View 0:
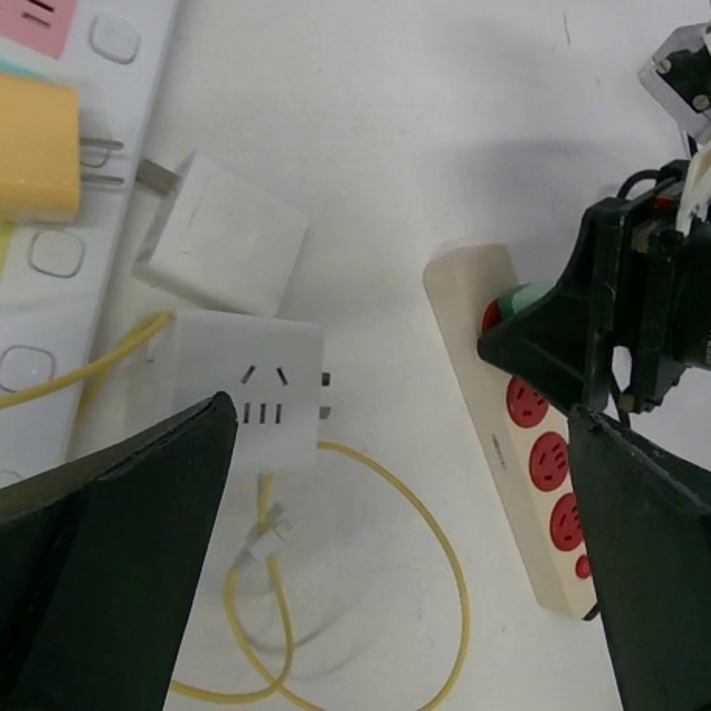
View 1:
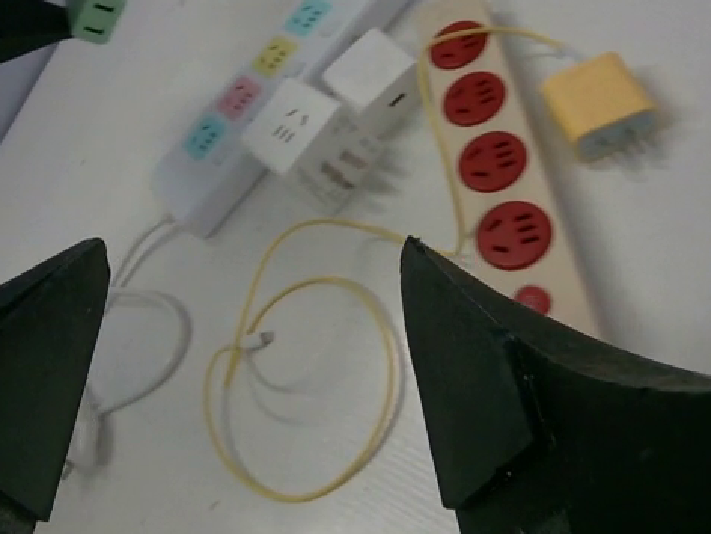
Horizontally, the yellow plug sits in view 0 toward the left.
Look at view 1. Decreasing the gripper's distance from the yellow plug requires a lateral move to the right.
